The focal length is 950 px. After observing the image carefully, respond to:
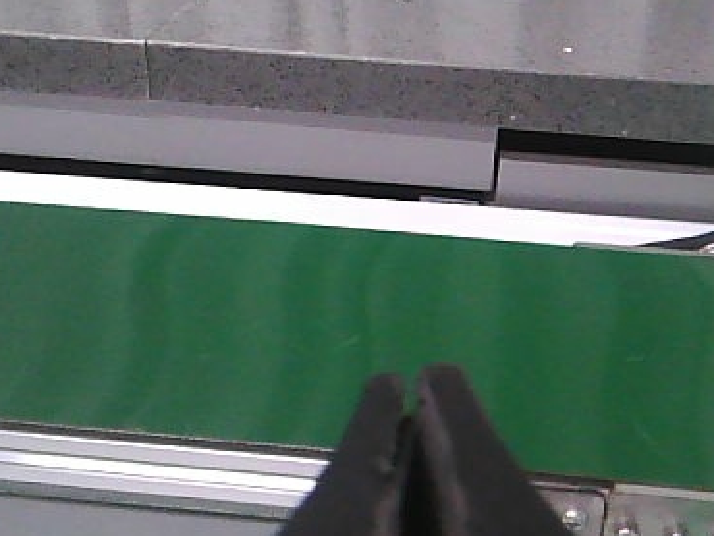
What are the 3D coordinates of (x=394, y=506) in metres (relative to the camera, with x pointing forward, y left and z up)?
(0.085, -0.003, -0.021)

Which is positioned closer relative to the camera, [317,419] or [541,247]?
[317,419]

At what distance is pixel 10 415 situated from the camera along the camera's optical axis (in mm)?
313

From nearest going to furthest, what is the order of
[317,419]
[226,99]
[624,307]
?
[317,419] → [624,307] → [226,99]

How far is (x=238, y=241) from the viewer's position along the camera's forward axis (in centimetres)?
41.7

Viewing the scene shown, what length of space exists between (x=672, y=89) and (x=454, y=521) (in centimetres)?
52.0

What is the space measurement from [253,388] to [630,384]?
0.428 feet

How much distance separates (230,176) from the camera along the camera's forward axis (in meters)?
0.637

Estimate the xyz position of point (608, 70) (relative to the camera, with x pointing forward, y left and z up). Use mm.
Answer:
(568, -154, 121)

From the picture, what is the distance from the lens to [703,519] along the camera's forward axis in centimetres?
28.5

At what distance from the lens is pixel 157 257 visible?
1.328 ft

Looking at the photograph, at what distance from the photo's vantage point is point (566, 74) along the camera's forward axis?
55.9 cm

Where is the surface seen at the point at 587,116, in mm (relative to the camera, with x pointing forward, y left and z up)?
(569, -141, 92)

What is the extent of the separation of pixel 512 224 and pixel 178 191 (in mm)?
217

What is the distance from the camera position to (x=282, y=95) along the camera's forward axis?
0.590 meters

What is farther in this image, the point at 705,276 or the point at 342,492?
the point at 705,276

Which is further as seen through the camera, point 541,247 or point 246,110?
point 246,110

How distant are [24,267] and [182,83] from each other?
0.230 m

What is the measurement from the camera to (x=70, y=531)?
1.209ft

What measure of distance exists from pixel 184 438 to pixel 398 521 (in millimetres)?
231

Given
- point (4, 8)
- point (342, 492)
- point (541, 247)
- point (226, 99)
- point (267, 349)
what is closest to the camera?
point (342, 492)

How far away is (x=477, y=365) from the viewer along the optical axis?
1.122 ft

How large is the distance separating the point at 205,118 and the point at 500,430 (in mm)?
367
